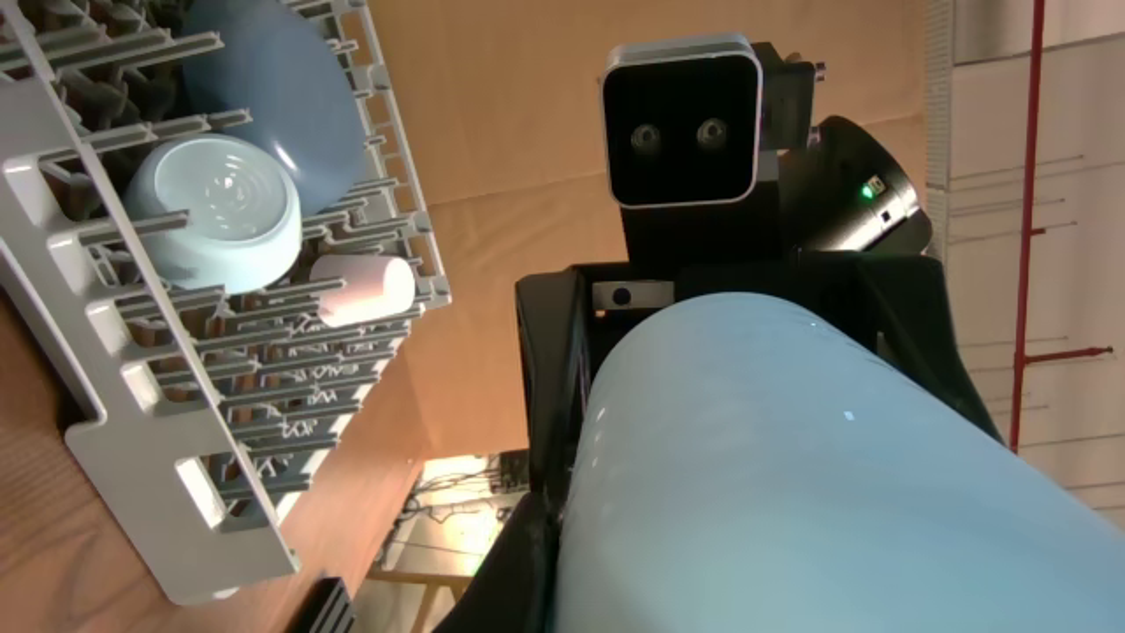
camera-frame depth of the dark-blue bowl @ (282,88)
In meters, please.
0.468 m
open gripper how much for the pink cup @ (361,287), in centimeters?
8.9 cm
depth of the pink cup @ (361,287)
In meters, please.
0.558 m
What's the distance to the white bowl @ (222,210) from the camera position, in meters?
0.388 m
